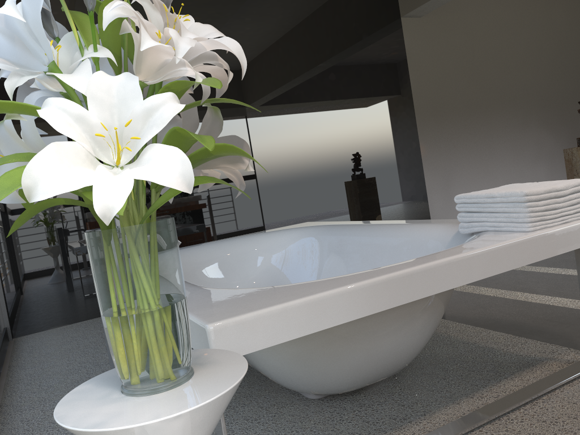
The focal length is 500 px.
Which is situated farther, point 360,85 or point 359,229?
point 360,85

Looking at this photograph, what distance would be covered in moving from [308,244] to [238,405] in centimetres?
122

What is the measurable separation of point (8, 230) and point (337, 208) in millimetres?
2783

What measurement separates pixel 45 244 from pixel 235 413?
257 cm

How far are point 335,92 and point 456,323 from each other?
3.04 meters

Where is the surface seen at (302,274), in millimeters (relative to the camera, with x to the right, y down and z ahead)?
(73, 354, 2866)

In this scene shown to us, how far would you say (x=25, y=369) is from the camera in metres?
2.77

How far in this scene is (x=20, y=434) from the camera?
1.90 m

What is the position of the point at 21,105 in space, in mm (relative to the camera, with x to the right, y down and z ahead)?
(-359, -143, 673)

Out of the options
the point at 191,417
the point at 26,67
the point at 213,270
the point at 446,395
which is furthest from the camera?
the point at 213,270

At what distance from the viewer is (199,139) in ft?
2.29

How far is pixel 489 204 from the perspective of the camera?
1.66 meters

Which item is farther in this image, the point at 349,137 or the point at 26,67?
the point at 349,137

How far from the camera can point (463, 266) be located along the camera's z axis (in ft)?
4.45

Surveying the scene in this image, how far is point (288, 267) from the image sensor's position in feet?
9.61

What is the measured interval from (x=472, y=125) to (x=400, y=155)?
3.62ft

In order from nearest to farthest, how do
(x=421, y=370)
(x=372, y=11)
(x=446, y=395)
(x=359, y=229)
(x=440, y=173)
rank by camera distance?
1. (x=446, y=395)
2. (x=421, y=370)
3. (x=359, y=229)
4. (x=372, y=11)
5. (x=440, y=173)

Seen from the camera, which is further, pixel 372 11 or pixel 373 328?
pixel 372 11

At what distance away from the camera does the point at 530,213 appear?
5.02 feet

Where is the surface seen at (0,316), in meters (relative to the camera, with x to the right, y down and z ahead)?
(-2.64, 0.95, 4.58)

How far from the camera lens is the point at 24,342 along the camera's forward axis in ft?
11.2

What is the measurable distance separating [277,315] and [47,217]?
3163mm

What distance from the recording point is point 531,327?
215 cm
